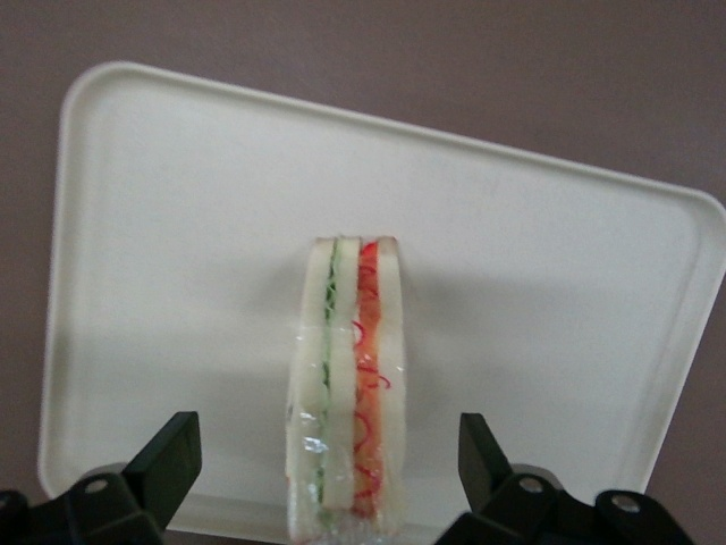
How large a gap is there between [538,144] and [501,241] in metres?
0.058

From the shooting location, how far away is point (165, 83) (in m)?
0.230

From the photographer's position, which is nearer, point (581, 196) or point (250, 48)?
point (250, 48)

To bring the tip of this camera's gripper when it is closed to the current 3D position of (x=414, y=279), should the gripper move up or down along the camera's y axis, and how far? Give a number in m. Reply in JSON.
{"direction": "up", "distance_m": 0.052}

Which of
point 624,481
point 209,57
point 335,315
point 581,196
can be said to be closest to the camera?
point 335,315

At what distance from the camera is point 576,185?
0.255m

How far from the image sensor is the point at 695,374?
285 mm

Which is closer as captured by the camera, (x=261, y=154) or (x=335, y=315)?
(x=335, y=315)

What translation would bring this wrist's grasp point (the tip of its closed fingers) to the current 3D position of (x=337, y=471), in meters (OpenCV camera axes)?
(0.001, 0.026, 0.015)

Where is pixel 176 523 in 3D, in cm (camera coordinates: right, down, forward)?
(-12.2, 15.8, 28.1)

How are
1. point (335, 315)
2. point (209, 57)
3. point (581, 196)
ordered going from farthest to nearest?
1. point (581, 196)
2. point (209, 57)
3. point (335, 315)

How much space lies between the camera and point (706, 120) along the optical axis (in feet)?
0.829

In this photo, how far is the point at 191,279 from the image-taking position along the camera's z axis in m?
0.252

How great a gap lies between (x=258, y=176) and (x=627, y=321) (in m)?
0.241

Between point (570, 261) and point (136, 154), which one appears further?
point (570, 261)

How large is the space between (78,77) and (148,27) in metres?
0.046

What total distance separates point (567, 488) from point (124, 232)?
32.4cm

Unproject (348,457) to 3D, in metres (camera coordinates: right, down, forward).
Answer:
(-0.007, 0.073, 0.180)

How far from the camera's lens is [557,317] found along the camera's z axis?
27.0cm

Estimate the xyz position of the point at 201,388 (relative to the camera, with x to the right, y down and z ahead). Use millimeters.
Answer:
(-100, 67, 265)

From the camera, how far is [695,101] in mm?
250

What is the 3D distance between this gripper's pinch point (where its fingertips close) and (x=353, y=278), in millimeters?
77

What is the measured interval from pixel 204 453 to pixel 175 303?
9.7cm

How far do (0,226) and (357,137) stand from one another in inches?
8.02

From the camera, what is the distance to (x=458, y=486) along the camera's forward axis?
11.43 inches

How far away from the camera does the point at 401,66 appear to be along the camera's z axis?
0.238 meters

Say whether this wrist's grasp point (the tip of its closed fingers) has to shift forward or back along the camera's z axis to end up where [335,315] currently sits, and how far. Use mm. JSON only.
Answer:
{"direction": "forward", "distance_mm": 44}
